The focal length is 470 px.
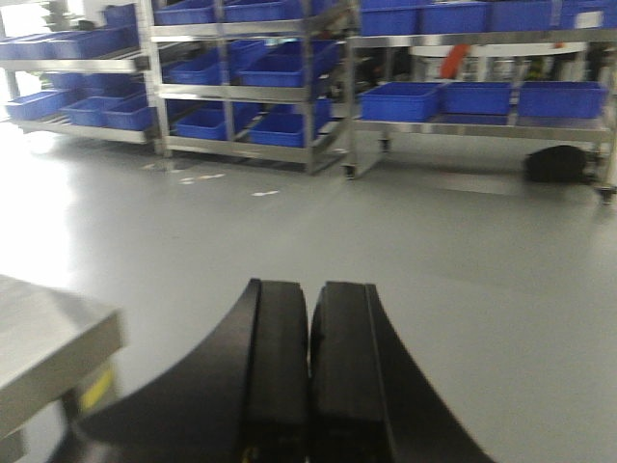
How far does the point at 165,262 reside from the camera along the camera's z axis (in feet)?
6.856

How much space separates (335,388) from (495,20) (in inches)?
117.01

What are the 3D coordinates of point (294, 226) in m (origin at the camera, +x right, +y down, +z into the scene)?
(-0.022, 0.079, 2.332)

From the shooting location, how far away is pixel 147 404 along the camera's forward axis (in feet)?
0.233

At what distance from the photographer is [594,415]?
1.254m

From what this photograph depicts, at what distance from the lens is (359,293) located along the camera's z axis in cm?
11.0

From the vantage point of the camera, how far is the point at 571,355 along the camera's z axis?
4.756 feet

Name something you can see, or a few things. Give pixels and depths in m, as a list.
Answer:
- steel table (48, 338): 0.462 m

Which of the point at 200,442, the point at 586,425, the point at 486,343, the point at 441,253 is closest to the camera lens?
the point at 200,442

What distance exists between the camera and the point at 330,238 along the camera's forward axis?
2.197m

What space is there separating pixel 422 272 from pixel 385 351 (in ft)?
6.175

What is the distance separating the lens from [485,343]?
4.974 feet

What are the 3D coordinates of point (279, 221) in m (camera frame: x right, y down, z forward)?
(-0.100, 0.057, 2.388)

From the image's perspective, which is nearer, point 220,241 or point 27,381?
point 27,381

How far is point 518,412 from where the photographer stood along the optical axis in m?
1.275

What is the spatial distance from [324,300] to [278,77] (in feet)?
10.019

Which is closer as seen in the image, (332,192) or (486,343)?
(486,343)

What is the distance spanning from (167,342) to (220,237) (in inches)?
29.42
